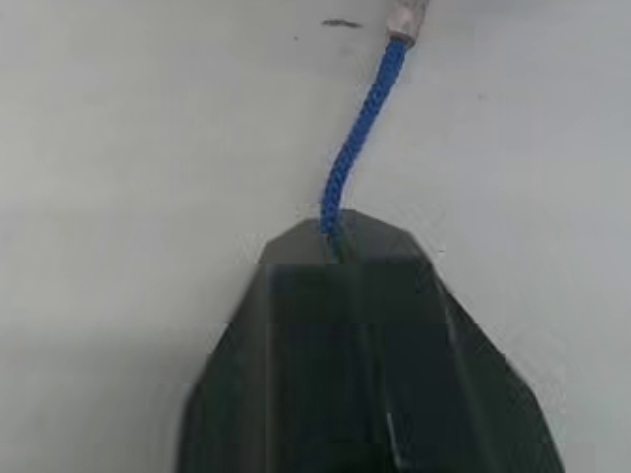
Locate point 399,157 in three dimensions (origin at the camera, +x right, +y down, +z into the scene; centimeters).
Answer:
(1.2, -1.2, 10.9)

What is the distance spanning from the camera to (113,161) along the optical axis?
0.354 ft

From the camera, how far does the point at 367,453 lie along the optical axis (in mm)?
61

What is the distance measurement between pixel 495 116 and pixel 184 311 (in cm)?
5.4

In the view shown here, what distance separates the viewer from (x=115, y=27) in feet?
0.38

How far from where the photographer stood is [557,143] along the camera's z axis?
0.362 ft

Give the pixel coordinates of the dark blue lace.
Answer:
[360, 126]

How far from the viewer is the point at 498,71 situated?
115 mm

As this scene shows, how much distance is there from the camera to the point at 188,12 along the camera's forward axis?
4.64 inches

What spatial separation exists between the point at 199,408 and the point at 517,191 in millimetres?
59

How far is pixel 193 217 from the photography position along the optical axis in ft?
0.34

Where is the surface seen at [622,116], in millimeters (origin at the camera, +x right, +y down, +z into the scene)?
(46, -18, 112)

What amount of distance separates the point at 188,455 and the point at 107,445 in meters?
0.03

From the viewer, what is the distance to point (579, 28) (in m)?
0.12

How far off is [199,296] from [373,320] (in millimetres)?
37
